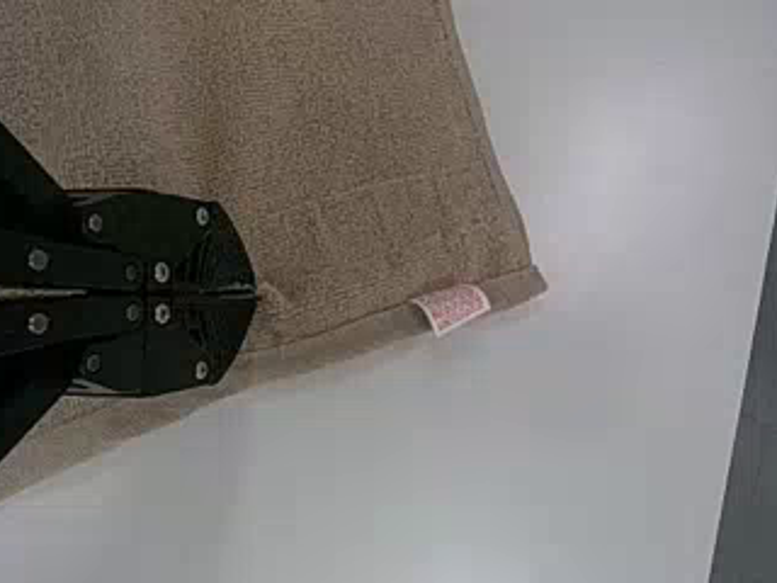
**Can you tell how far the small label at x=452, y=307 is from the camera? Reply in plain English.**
In camera coordinates, the small label at x=452, y=307 has a depth of 237 millimetres.

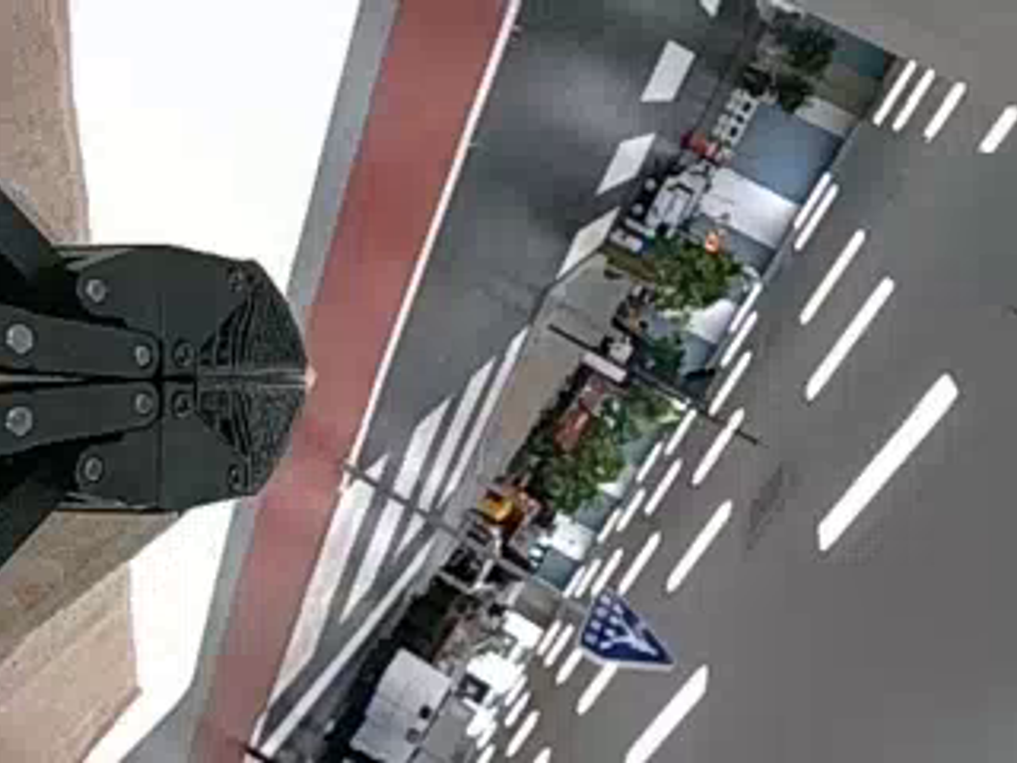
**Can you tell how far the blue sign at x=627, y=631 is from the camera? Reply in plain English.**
In camera coordinates, the blue sign at x=627, y=631 has a depth of 3492 millimetres.

